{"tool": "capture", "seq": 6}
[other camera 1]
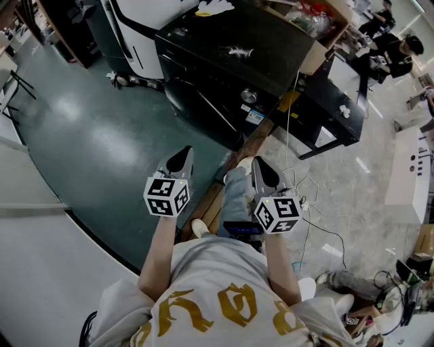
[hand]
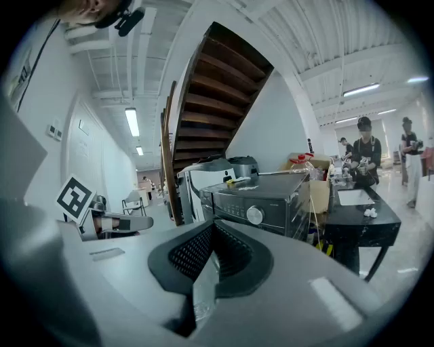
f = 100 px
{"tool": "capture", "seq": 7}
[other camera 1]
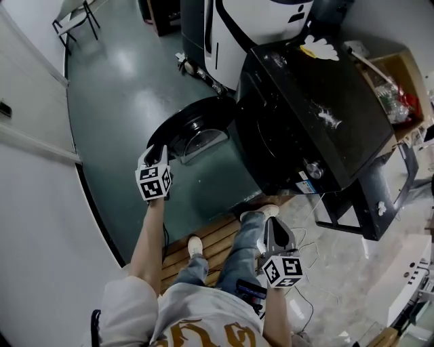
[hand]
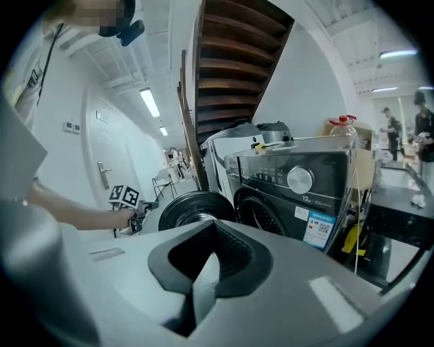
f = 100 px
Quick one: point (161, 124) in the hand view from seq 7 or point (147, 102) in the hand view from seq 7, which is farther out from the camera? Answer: Point (161, 124) in the hand view from seq 7.
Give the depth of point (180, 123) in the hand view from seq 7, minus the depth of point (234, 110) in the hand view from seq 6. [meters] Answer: 2.16m.
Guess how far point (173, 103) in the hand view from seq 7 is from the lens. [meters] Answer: 2.37m.
